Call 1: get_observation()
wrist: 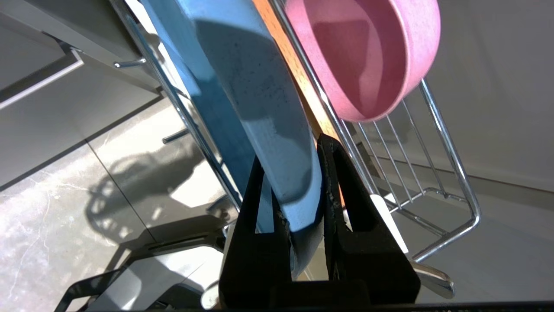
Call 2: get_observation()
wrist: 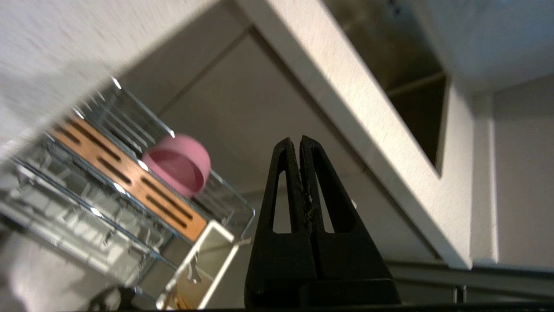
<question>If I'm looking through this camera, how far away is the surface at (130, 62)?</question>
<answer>about 0.245 m</answer>
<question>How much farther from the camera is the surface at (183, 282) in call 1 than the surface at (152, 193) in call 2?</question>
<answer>0.101 m</answer>
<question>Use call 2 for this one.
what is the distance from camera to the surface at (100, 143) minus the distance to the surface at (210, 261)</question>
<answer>about -0.077 m</answer>
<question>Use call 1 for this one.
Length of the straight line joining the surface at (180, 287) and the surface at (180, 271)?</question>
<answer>about 0.038 m</answer>
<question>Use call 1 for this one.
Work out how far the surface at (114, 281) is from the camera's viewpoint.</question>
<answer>about 0.562 m</answer>
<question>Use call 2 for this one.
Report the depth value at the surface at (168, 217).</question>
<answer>about 0.470 m</answer>
